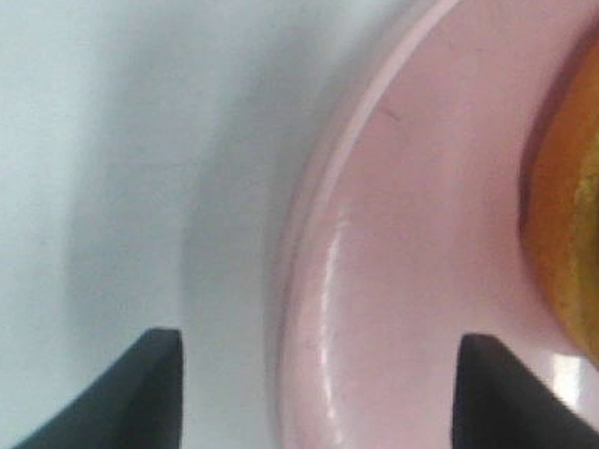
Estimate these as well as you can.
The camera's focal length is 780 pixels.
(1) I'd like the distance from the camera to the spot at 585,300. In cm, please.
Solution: around 17.8cm
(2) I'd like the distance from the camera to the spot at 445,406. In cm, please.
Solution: around 20.3cm
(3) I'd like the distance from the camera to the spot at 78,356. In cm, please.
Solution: around 16.6cm
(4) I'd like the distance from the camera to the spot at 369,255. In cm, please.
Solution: around 18.1cm
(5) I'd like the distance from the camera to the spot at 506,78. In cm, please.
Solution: around 18.8cm
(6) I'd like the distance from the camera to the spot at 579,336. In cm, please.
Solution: around 18.4cm
